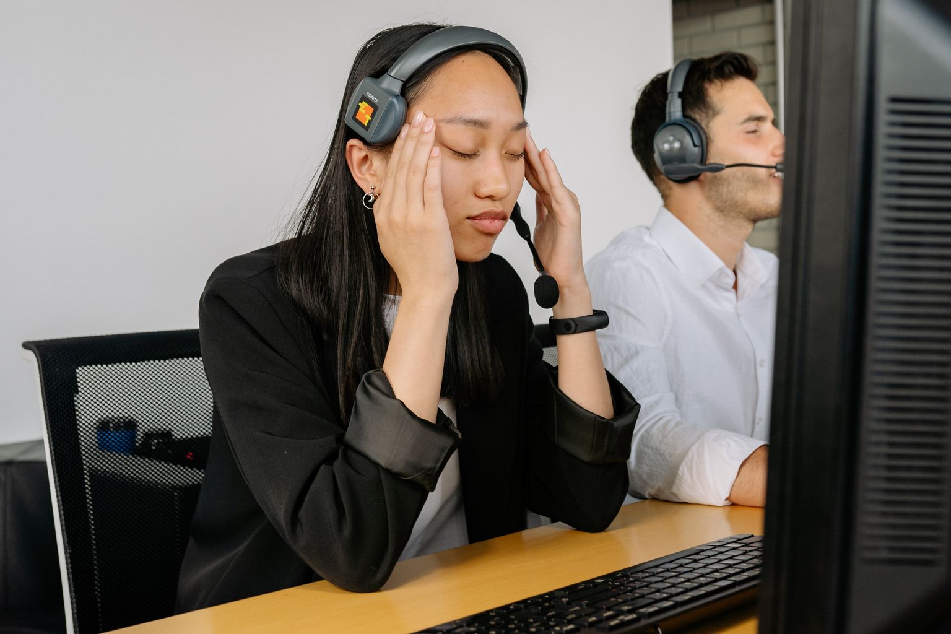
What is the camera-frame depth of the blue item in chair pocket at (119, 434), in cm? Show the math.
Edges: (95, 434), (137, 434)
True size across the view ~ 4.8 cm
Apparent size = 137 - 95 = 42 px
Focal length ~ 1030 px
Depth = focal length * true size / apparent size = 1030 * 4.8 / 42 = 117.7 cm
